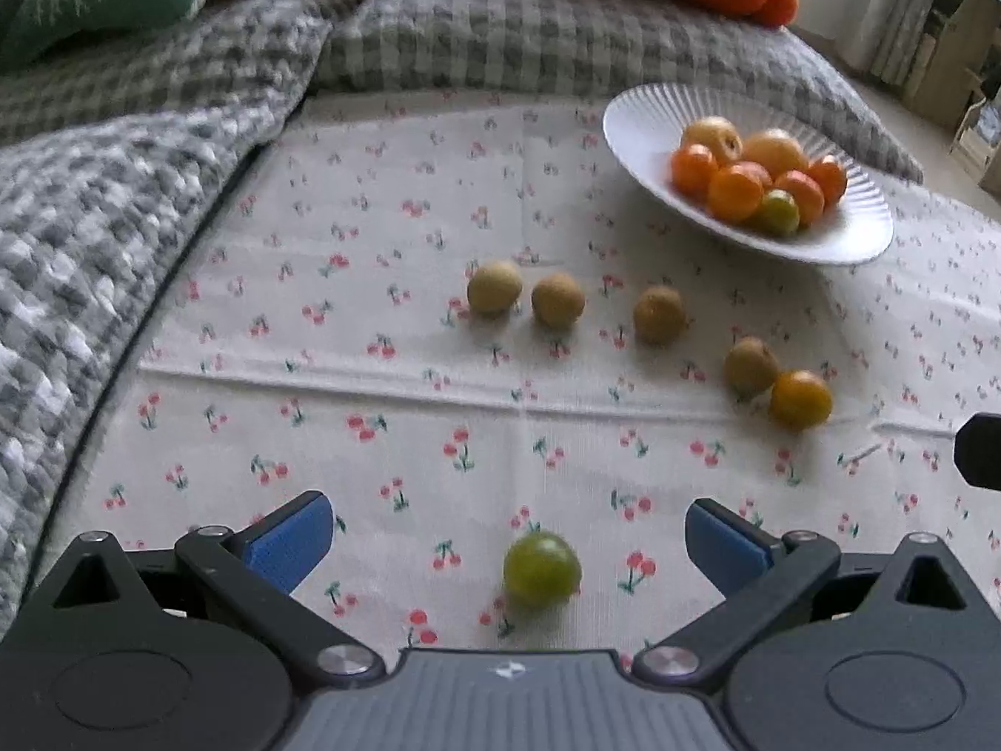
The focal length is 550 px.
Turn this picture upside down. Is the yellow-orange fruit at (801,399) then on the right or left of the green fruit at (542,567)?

Left.

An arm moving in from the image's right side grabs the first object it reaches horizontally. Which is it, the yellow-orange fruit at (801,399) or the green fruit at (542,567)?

The yellow-orange fruit.

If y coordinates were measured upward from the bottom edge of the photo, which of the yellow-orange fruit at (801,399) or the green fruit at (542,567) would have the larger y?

The yellow-orange fruit.

